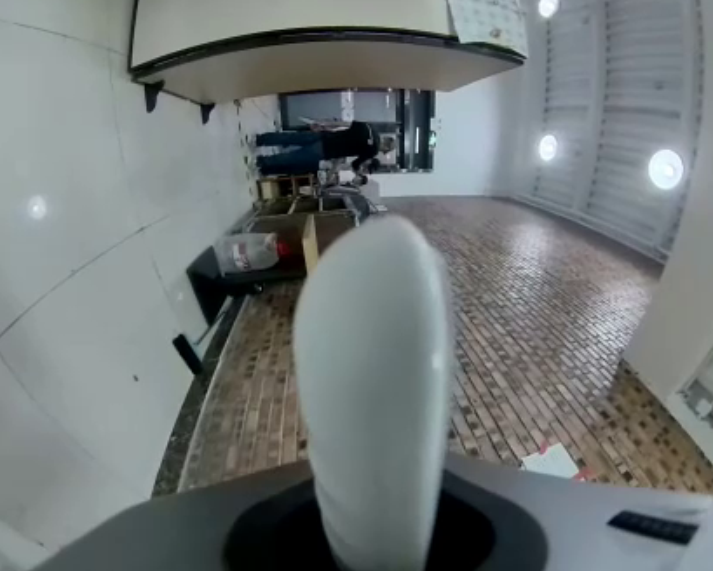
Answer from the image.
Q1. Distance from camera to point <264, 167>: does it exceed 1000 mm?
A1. Yes.

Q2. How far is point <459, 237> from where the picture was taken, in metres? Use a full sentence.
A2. The depth of point <459, 237> is 3.026 m.

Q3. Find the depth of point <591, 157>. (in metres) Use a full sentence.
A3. Point <591, 157> lies at roughly 3.804 m from the camera.

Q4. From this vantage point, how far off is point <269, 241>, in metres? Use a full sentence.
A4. Point <269, 241> sits 1.739 m from the camera.

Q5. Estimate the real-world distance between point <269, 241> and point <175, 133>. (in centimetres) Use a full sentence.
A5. The segment joining point <269, 241> and point <175, 133> has a length of 86.5 cm.

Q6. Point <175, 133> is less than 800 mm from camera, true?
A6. No.

